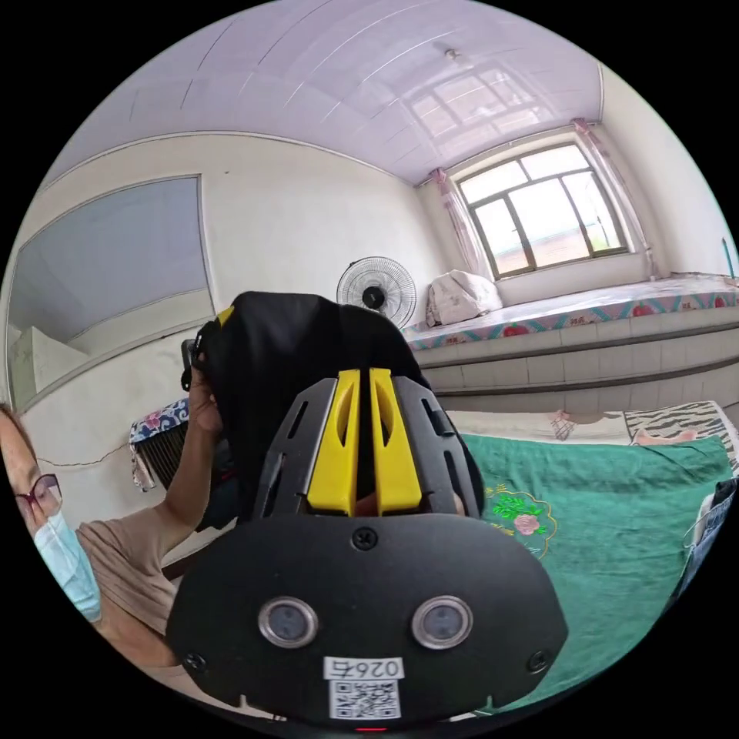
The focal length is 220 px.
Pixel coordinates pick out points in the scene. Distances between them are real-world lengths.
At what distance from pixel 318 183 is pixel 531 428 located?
3416mm

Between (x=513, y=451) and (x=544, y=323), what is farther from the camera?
(x=544, y=323)

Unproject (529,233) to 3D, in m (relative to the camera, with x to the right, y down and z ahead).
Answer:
(2.880, -2.575, 2.860)

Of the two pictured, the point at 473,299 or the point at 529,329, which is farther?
the point at 473,299

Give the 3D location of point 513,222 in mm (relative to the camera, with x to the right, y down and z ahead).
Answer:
(2645, -2840, 2978)

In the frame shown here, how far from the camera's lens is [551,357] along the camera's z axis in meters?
1.326

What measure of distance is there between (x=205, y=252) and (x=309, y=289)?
42.10 inches

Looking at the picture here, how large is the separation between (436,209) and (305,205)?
2969 millimetres

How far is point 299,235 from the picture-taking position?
1998 millimetres

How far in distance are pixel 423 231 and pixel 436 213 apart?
70.0 cm

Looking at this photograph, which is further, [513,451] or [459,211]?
[459,211]

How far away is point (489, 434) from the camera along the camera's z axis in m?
1.039

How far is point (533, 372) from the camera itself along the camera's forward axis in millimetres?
1462

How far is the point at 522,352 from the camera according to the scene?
4.877 feet

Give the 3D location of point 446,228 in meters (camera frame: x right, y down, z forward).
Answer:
(1.478, -2.926, 3.649)

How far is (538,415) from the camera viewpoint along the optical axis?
994 mm

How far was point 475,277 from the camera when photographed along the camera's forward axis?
3.072 m

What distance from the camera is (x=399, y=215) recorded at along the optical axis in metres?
3.129

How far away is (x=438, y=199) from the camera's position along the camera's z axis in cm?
349.6

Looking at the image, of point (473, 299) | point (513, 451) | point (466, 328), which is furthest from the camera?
point (473, 299)

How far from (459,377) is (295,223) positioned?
2.367m

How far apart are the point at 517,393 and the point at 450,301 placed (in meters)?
1.887

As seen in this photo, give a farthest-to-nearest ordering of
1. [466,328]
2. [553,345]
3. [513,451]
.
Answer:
1. [466,328]
2. [553,345]
3. [513,451]
